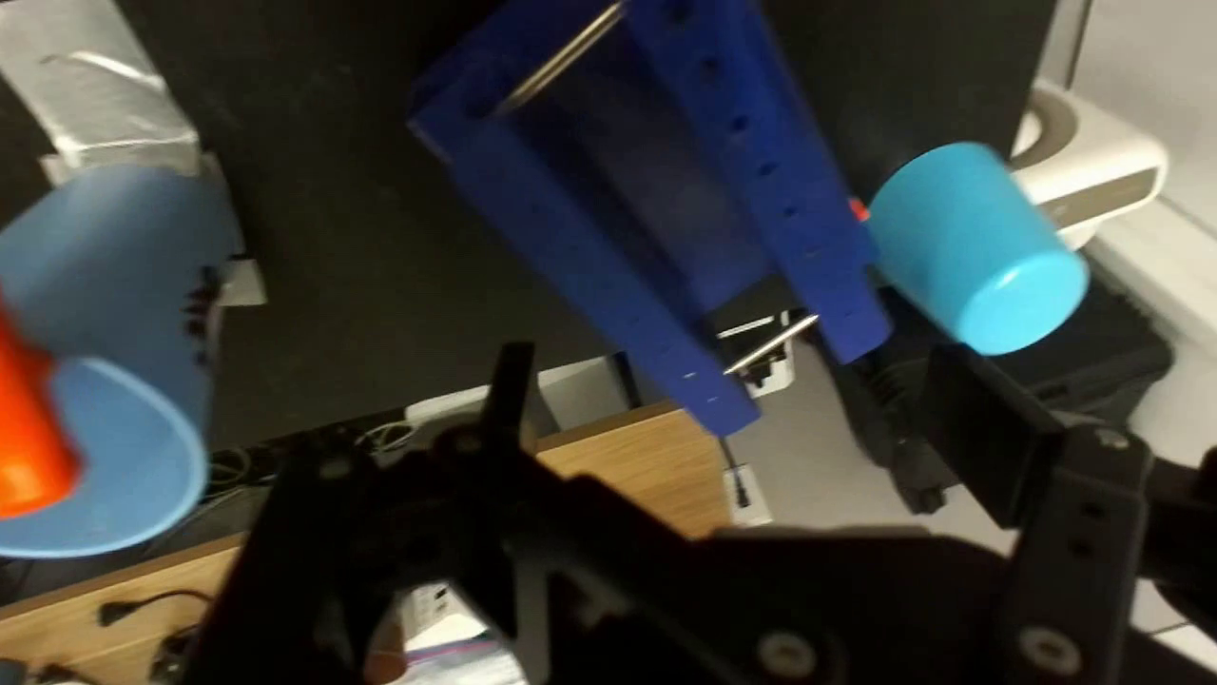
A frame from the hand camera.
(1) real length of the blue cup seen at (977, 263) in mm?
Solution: 102
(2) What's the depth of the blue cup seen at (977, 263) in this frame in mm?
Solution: 303
